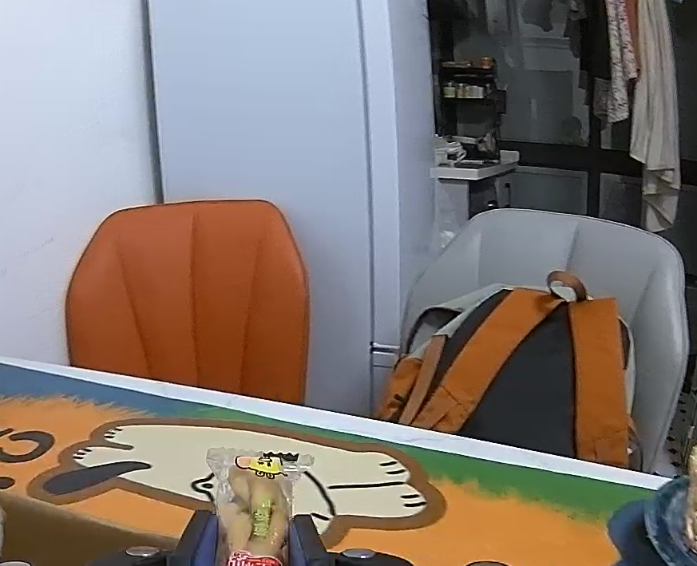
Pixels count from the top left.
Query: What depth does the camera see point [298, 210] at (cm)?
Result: Somewhere near 119.6 cm.
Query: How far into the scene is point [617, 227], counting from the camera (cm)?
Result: Roughly 88.2 cm from the viewpoint.
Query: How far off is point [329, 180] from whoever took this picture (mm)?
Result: It's roughly 1164 mm from the lens.
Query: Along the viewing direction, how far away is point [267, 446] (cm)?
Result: Point [267, 446] sits about 51.8 cm away.
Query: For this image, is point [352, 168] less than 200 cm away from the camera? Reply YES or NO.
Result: YES.
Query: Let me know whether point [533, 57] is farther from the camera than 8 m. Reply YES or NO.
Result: NO.
